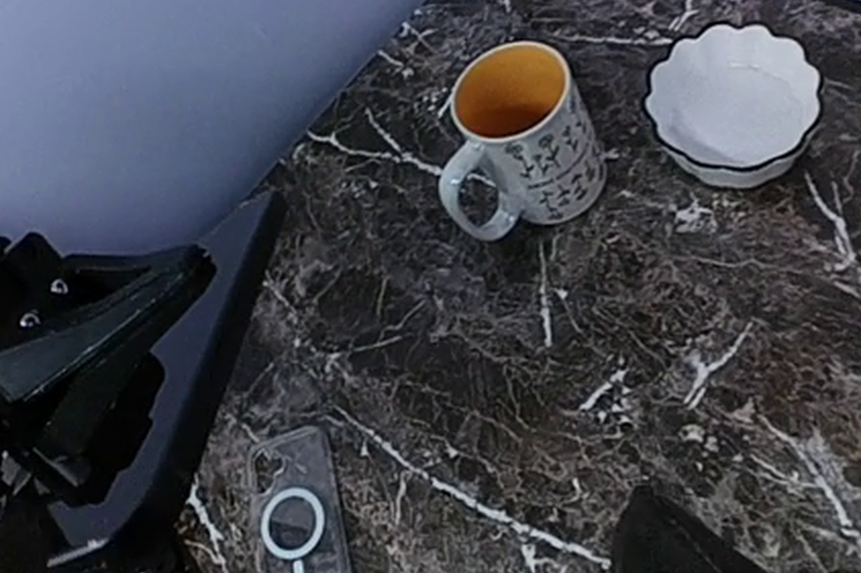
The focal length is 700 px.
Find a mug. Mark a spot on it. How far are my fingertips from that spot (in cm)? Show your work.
Where the fingertips would meet: at (332, 548), depth ≈ 9.4 cm
Mug: at (533, 135), depth ≈ 43.6 cm
Forward = object depth - fingertip depth = 43.6 - 9.4 = 34.2 cm
Right of the fingertips ≈ 13.0 cm
Down from the fingertips ≈ -8.9 cm
Total distance = sqrt(forward^2 + right^2 + down^2) = sqrt(34.2^2 + 13.0^2 + (-8.9)^2) = 37.7 cm
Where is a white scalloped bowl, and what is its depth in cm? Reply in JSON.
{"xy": [731, 105], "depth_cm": 47.9}
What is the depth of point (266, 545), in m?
0.495
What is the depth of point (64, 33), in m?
0.602
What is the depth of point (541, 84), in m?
0.492
